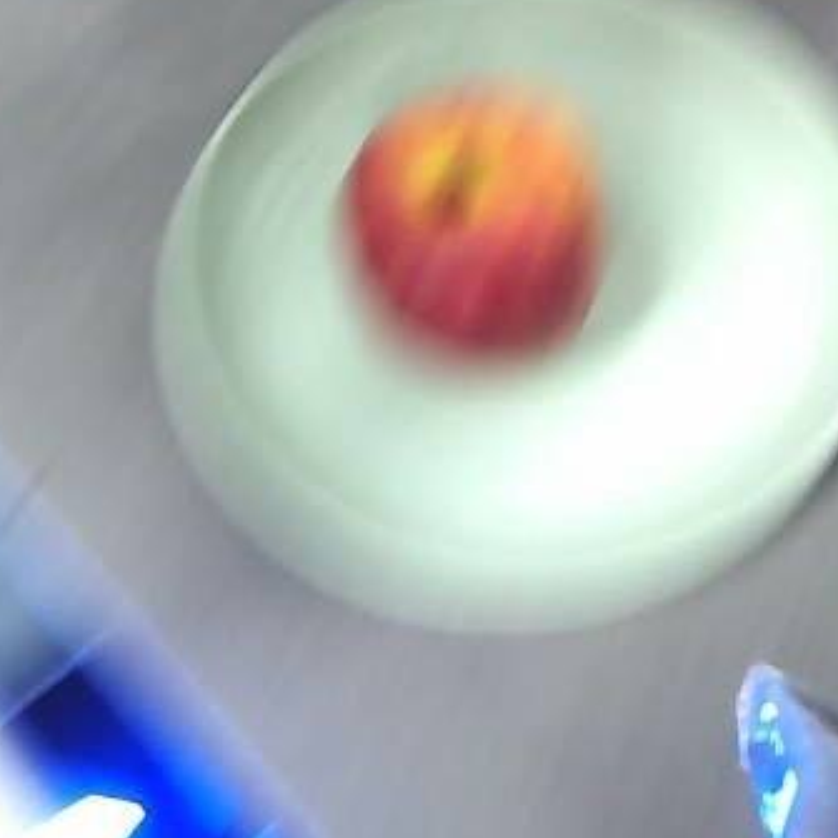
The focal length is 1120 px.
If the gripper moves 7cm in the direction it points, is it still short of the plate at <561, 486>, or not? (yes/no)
Yes.
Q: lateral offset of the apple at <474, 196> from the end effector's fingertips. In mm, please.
right: 29
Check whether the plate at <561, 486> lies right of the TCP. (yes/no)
Yes.
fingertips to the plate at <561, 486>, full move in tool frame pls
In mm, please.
right: 57; down: 45; forward: 183
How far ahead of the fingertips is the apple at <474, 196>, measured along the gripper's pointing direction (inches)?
7.2
